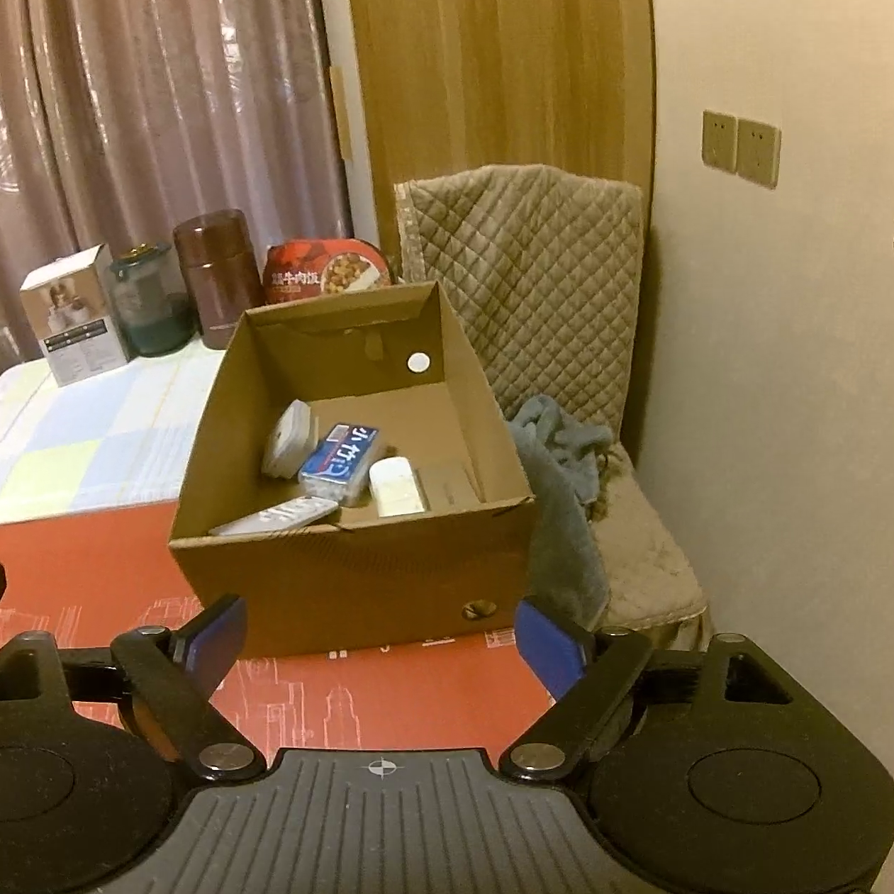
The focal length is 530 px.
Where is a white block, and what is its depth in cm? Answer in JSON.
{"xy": [395, 487], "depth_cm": 45.8}
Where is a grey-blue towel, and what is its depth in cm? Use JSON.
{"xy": [568, 448], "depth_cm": 83.2}
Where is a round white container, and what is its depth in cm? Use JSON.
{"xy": [288, 437], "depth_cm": 48.5}
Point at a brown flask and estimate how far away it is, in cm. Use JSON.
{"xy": [213, 278], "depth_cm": 69.1}
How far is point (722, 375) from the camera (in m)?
0.72
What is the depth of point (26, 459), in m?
0.61
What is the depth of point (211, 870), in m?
0.04
